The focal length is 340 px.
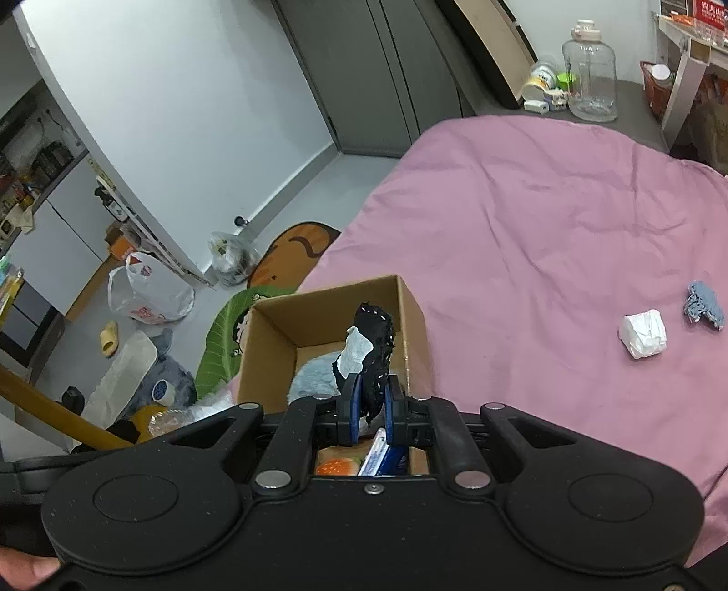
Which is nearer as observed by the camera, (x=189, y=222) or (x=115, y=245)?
(x=189, y=222)

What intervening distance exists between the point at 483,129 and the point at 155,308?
1224mm

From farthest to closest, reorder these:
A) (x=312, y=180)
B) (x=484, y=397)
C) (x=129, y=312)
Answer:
(x=312, y=180)
(x=129, y=312)
(x=484, y=397)

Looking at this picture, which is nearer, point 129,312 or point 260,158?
point 129,312

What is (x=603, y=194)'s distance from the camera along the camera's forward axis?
37.4cm

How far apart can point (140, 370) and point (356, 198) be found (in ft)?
3.721

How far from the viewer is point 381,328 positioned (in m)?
0.149

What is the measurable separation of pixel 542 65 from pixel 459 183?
57.1 cm

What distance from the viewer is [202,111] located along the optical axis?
99.4cm

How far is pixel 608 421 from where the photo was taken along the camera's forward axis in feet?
0.762

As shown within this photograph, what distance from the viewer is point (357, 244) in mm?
462

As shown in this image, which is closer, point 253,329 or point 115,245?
point 253,329

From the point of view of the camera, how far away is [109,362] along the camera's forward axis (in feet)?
4.111

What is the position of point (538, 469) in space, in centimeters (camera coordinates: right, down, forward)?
(3.2, 3.4, 5.6)

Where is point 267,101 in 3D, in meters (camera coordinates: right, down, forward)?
(-0.447, -0.831, 1.196)

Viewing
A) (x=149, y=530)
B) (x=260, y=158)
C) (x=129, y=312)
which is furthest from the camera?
(x=260, y=158)

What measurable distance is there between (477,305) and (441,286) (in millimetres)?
50

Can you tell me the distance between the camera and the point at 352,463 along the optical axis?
0.889 feet

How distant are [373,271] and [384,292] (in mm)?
126

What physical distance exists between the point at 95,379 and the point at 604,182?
6.552 ft

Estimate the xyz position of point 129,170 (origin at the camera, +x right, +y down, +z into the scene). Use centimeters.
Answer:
(-82.3, -43.7, 86.5)

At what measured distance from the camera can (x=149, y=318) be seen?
1153mm

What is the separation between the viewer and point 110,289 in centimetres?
100.8
